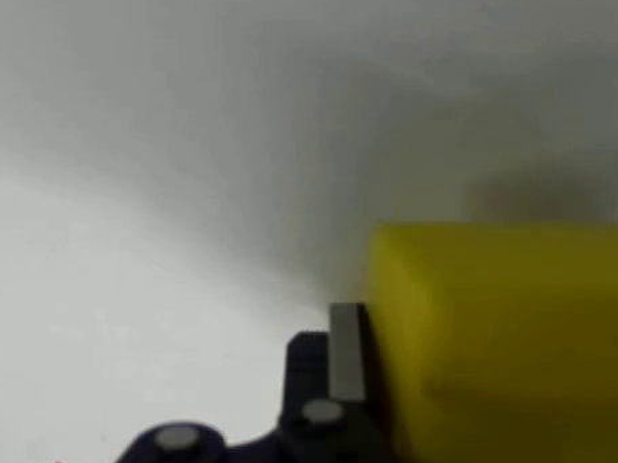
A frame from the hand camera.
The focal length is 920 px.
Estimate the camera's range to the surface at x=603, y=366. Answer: about 4.5 in
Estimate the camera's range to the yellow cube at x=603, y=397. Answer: about 4.6 in
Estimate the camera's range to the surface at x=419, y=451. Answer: about 4.7 in
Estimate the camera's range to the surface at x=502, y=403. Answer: about 4.6 in
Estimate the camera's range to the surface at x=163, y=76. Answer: about 6.7 in
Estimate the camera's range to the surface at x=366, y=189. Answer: about 6.9 in
